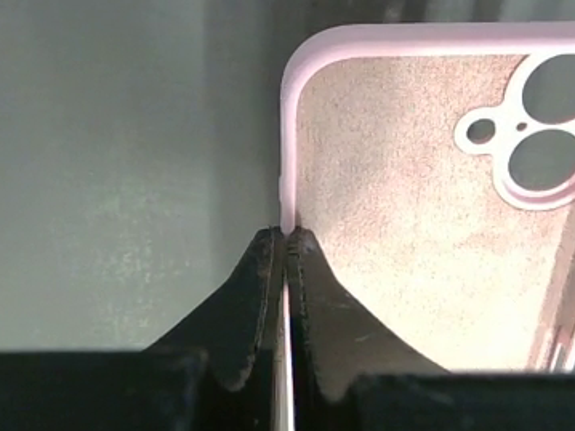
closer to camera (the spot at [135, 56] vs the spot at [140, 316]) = The spot at [135, 56]
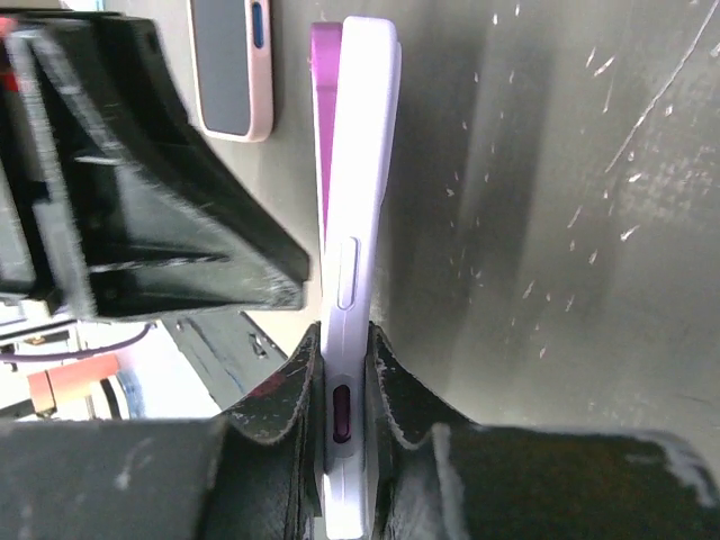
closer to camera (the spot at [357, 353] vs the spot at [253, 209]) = The spot at [357, 353]
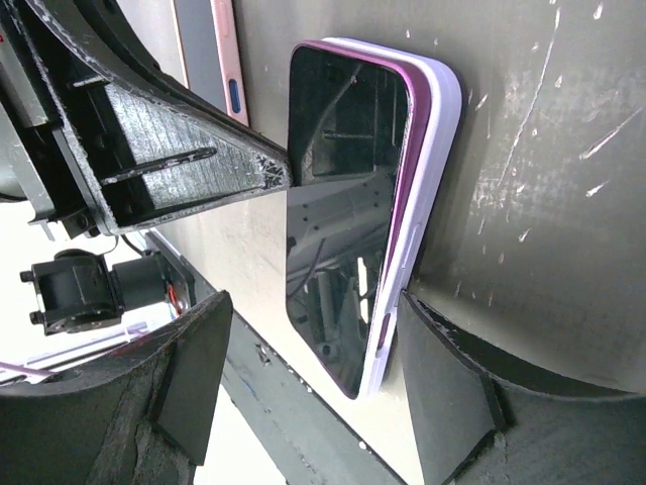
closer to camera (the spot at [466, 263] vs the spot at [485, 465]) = The spot at [485, 465]
